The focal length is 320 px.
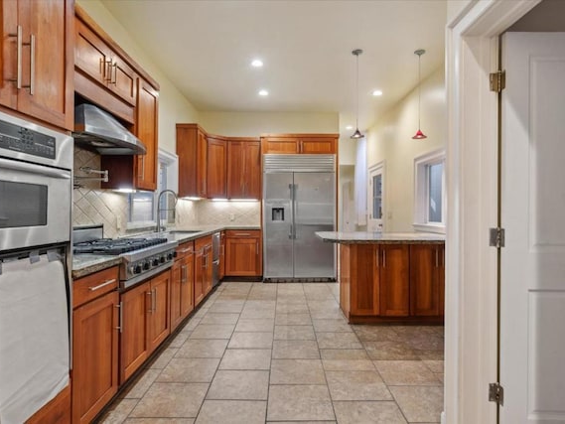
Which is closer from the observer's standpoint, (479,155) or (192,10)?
(479,155)

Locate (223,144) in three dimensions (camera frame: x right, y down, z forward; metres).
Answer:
(-1.02, -1.18, 5.59)

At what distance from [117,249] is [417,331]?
288 cm

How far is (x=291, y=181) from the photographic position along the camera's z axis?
209 inches

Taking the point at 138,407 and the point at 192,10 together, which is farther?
the point at 192,10

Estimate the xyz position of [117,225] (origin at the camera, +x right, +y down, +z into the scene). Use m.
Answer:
(-1.61, 0.14, 3.16)

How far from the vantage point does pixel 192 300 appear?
3.54m

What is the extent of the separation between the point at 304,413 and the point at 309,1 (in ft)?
10.5

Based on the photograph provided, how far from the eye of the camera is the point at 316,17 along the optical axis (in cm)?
306

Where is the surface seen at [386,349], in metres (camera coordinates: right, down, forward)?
(0.92, 1.20, 2.80)

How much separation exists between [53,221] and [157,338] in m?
1.53

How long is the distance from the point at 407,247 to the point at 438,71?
238cm

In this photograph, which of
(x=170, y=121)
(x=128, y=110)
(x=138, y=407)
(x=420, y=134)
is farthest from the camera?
(x=170, y=121)

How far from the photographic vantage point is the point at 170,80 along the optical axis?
180 inches

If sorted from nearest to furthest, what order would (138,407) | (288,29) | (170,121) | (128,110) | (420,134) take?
(138,407)
(128,110)
(288,29)
(420,134)
(170,121)

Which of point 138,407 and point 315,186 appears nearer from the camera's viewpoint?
point 138,407

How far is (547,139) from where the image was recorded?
1472mm

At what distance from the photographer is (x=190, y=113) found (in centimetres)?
554

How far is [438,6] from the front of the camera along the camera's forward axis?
9.47 feet

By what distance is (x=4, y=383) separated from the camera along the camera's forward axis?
3.68 ft

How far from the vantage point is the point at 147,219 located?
12.8 feet

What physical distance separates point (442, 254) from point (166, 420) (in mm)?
2894

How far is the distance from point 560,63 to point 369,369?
2.21 meters
